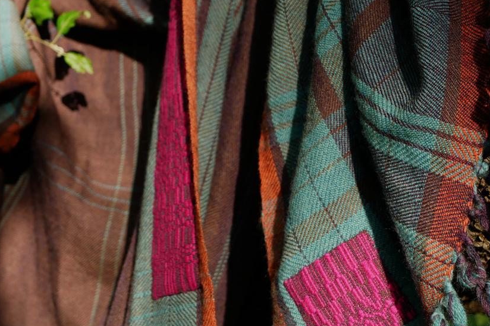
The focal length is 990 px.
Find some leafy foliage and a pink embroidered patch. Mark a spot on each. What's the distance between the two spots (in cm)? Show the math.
Leafy foliage: pixel (61, 29), depth ≈ 81.2 cm
Pink embroidered patch: pixel (172, 176), depth ≈ 69.2 cm
Gap in the image plane ≈ 14.7 cm
Depth gap = 81.2 - 69.2 = 12.0 cm
Total distance = √(gap in the image plane² + depth gap²) = √(14.7² + 12.0²) = 19.0 cm
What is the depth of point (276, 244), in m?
0.657
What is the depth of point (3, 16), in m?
0.782
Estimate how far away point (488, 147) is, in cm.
57.8
